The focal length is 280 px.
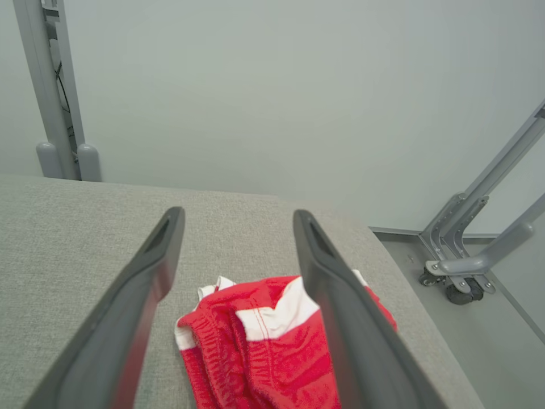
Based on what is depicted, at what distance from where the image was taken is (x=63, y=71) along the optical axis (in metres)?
0.44

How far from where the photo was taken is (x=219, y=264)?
0.26 m

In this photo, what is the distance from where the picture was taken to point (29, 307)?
0.18 m

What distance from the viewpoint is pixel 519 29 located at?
562mm

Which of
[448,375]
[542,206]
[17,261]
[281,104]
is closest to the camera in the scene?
[17,261]

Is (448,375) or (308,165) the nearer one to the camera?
(448,375)

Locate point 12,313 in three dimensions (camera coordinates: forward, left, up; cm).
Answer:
(17.1, 18.1, -7.7)

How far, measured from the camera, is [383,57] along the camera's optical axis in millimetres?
547

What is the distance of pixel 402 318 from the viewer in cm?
28.1

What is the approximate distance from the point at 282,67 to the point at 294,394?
1.665 ft

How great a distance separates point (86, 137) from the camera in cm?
52.9

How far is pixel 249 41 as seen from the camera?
477mm

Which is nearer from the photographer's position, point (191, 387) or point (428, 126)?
point (191, 387)

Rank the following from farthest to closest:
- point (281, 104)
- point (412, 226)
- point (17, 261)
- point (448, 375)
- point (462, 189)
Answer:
1. point (412, 226)
2. point (462, 189)
3. point (281, 104)
4. point (448, 375)
5. point (17, 261)

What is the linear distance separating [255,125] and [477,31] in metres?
0.45

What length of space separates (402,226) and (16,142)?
1031mm

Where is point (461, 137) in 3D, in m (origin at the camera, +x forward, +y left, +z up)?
(0.720, -0.457, 0.164)

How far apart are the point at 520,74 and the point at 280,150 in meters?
0.54

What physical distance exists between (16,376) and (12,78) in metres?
0.52

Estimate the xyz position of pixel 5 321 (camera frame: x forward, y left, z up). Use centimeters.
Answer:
(16.6, 18.2, -8.1)

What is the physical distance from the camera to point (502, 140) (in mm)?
754

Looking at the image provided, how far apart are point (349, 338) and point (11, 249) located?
10.80 inches

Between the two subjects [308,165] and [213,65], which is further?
[308,165]
